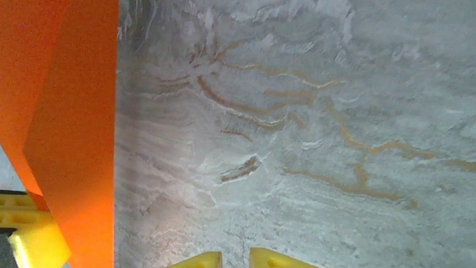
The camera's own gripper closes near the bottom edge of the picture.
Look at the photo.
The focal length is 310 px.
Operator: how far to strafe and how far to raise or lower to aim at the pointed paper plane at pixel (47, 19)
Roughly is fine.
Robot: Left by 8 cm / up by 7 cm
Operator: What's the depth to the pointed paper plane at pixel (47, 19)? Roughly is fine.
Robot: Approx. 13 cm
